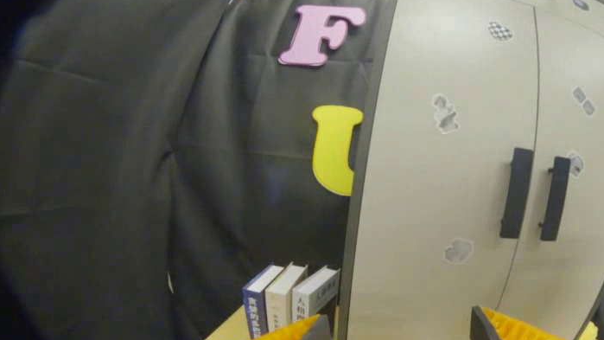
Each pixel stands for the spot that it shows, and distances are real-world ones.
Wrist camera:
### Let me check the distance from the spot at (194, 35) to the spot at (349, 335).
127.4 cm.

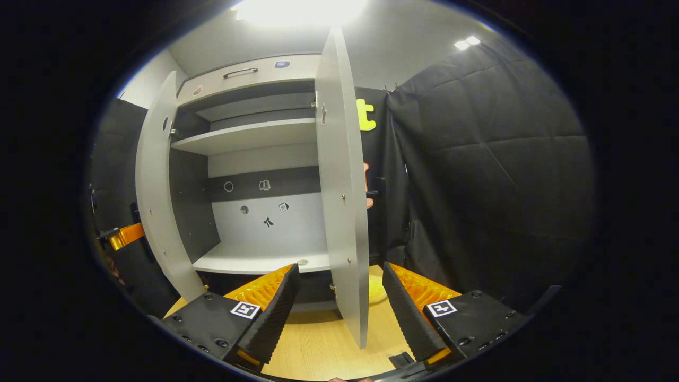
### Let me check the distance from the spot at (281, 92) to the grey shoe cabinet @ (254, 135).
18.6 cm.

